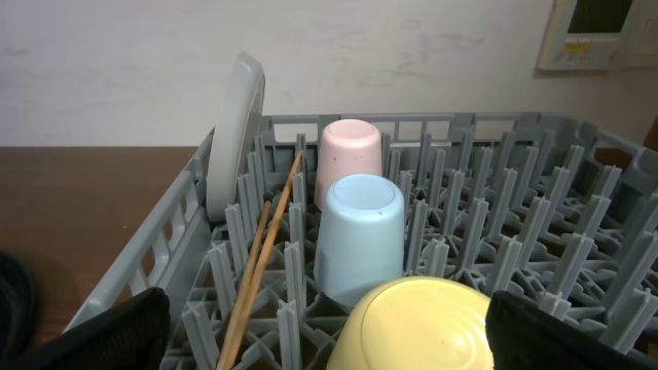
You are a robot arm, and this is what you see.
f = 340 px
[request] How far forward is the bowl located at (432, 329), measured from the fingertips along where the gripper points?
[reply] It's 2.0 in.
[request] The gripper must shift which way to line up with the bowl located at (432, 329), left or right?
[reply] The bowl located at (432, 329)? right.
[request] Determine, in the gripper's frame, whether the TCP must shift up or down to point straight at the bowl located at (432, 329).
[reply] Move the gripper down.
